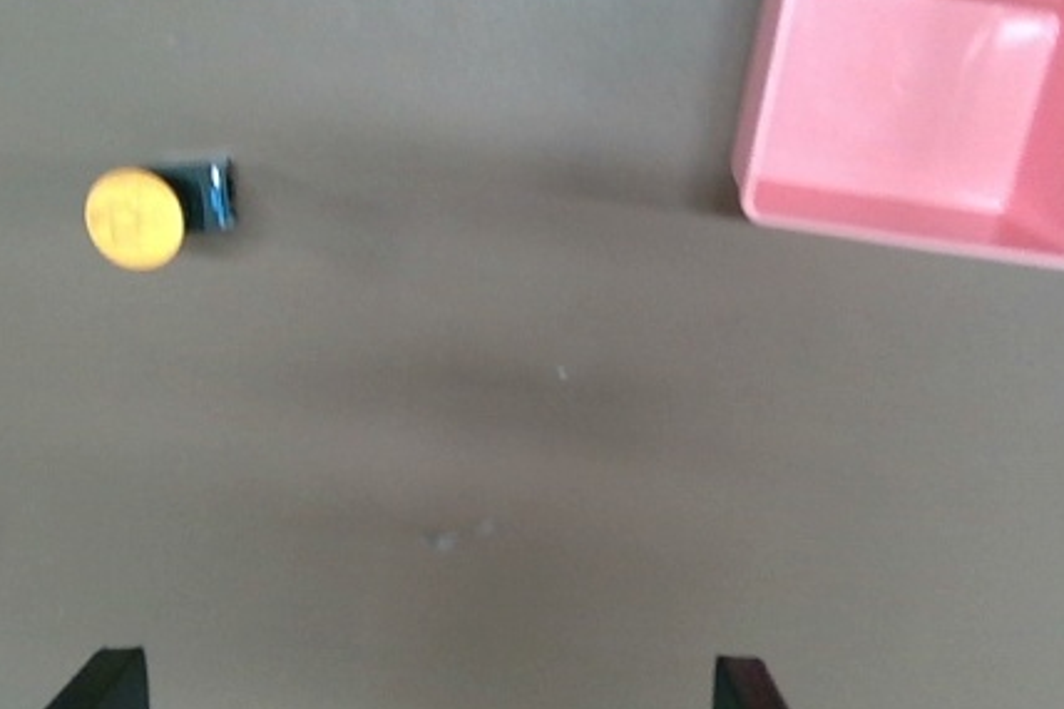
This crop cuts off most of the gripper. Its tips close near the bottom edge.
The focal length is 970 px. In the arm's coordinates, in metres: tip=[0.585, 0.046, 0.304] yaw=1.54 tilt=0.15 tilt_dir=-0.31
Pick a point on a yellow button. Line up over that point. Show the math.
Yellow button: at (135, 220)
Where the gripper would land: (501, 286)
Gap right in the picture ≈ -0.141 m
Gap up in the picture ≈ 0.045 m
Picture right, in the arm's axes = (cos(yaw), sin(yaw)) = (cos(1.54), sin(1.54)) = (0.031, 1.000)
Picture up, in the arm's axes = (-sin(yaw), cos(yaw)) = (-1.000, 0.031)
Move = gap right × picture right + gap up × picture up = -0.141 × (0.031, 1.000) + 0.045 × (-1.000, 0.031) = (-0.049, -0.140) m
Target = tip + move = (0.585, 0.046) + (-0.049, -0.140) = (0.536, -0.094) m
Length of the move = √((-0.049)² + (-0.140)²) = 0.148 m
Lined up already (within 0.02 m)? 0.148 ≥ 0.02, so no
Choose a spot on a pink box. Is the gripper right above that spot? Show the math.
Pink box: at (948, 100)
Where the gripper would land: (501, 286)
Gap right in the picture ≈ 0.201 m
Gap up in the picture ≈ 0.086 m
Picture right, in the arm's axes = (cos(yaw), sin(yaw)) = (cos(1.54), sin(1.54)) = (0.031, 1.000)
Picture up, in the arm's axes = (-sin(yaw), cos(yaw)) = (-1.000, 0.031)
Move = gap right × picture right + gap up × picture up = 0.201 × (0.031, 1.000) + 0.086 × (-1.000, 0.031) = (-0.080, 0.204) m
Target = tip + move = (0.585, 0.046) + (-0.080, 0.204) = (0.505, 0.250) m
Length of the move = √((-0.080)² + 0.204²) = 0.219 m
Lined up (within 0.02 m)? 0.219 ≥ 0.02, so no
